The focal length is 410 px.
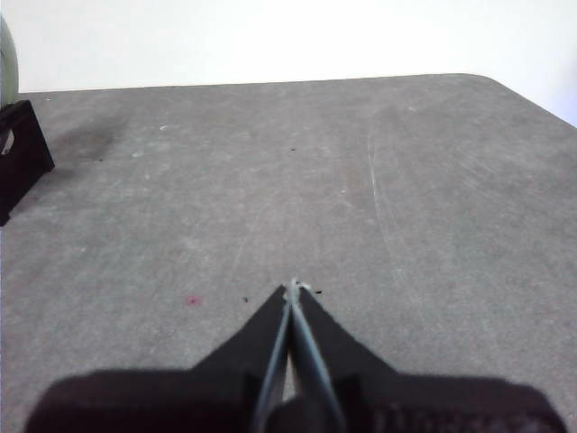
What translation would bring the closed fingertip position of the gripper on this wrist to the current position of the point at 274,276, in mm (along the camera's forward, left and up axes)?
(174, 16, -21)

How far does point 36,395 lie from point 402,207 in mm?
312

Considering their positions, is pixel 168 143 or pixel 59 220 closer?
pixel 59 220

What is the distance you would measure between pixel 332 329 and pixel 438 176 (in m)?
0.369

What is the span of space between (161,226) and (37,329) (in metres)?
0.125

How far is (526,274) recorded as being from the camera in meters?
0.306

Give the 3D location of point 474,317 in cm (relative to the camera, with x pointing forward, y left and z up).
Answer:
(27.3, -12.0, -6.9)

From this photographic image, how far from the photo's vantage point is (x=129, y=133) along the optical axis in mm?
537

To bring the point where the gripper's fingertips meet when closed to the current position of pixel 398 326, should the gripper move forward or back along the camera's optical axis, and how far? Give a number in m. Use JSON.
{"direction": "forward", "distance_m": 0.134}

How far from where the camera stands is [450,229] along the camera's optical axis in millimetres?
354

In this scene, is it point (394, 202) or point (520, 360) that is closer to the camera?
point (520, 360)

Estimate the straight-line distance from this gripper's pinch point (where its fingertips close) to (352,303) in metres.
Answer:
0.160

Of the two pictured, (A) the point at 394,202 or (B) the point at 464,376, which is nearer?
(B) the point at 464,376

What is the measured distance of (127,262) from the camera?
1.059 feet

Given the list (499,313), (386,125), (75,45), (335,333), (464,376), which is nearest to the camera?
(335,333)

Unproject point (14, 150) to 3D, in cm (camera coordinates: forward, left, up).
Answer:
(40.2, 27.7, 6.4)

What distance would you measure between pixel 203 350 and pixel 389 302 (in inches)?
5.06

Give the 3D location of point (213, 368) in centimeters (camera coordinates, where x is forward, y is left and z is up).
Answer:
(7.7, 1.6, -2.9)

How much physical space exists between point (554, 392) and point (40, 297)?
0.336m

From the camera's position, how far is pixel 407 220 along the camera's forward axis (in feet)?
1.200

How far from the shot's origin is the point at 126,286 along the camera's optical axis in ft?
0.985

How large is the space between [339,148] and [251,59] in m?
0.300

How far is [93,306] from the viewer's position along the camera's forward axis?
0.932 ft

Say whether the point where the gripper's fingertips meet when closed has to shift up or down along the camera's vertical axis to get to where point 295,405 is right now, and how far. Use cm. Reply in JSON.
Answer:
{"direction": "down", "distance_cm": 2.1}

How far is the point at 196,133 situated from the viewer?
53.8 centimetres

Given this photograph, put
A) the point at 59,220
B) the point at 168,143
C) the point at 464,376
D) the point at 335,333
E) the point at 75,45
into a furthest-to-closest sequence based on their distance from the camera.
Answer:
the point at 75,45
the point at 168,143
the point at 59,220
the point at 464,376
the point at 335,333

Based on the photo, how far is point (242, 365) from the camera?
0.264 feet
